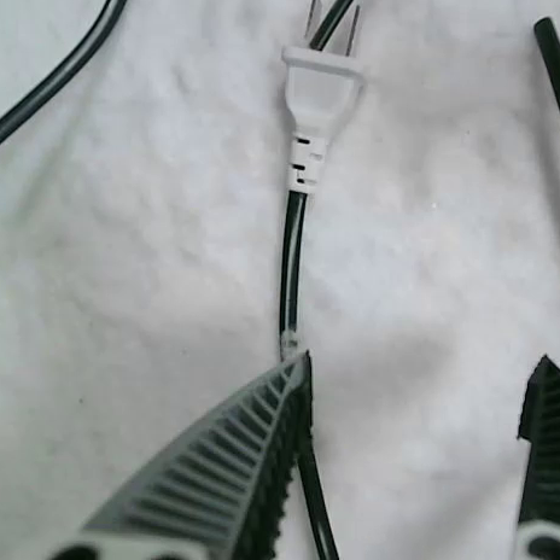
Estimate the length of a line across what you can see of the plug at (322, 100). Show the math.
Physical size ≈ 1.9 cm
Edge pixels: (286, 102), (356, 99)
Apparent size = √((356 − 286)² + (102 − 99)²) = 70 px
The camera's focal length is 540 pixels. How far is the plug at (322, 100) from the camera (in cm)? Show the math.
Depth = focal length × physical size / apparent size = 540 × 1.9 / 70 = 14.7 cm
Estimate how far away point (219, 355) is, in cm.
16.1
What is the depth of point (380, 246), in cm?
15.3
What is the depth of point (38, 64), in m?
0.172
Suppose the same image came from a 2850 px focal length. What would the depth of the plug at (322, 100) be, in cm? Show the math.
Depth = focal length × physical size / apparent size = 2850 × 1.9 / 70 = 77.4 cm
